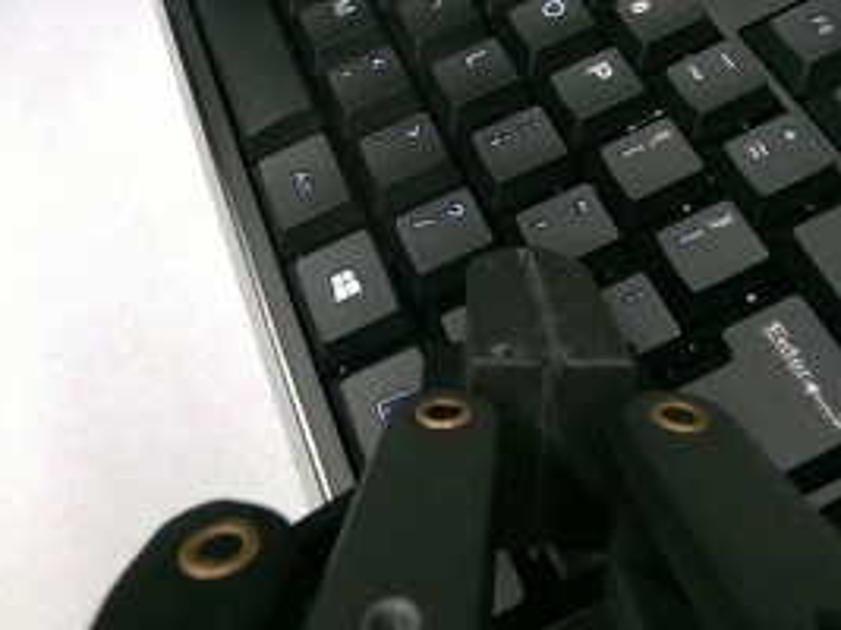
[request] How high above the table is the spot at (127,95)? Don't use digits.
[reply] zero centimetres
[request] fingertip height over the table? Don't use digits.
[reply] two centimetres
